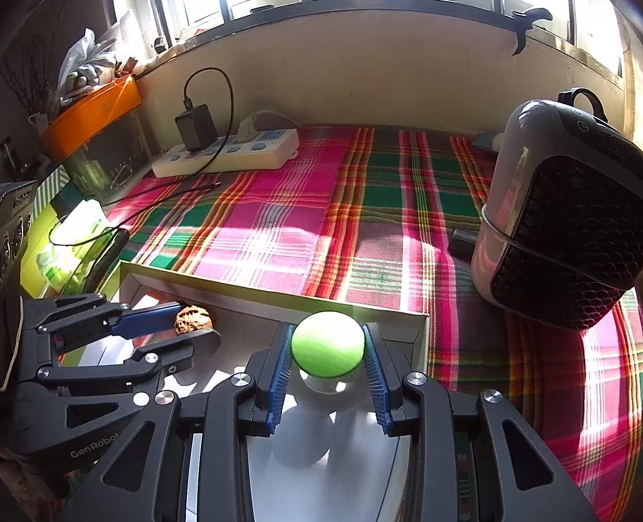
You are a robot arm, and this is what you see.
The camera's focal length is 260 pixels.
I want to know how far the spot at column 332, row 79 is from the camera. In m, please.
0.318
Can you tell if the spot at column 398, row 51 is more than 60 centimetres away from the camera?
No.
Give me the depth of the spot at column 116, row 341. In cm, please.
16.2
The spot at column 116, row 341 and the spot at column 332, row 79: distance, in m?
0.420
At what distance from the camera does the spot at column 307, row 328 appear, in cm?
11.4
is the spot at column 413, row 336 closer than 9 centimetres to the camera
No.
